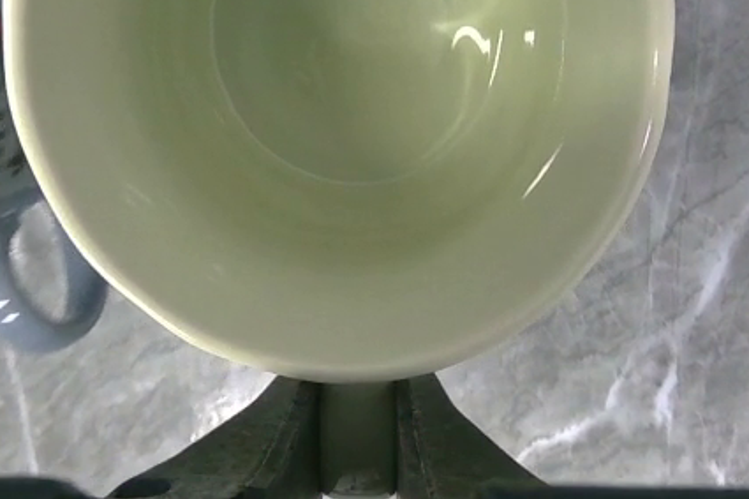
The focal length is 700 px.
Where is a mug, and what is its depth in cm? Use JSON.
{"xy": [339, 104], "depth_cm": 16.1}
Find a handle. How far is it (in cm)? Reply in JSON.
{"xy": [9, 314], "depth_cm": 15.4}
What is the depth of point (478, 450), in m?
0.09
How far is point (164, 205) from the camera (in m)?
0.12
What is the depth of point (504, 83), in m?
0.14
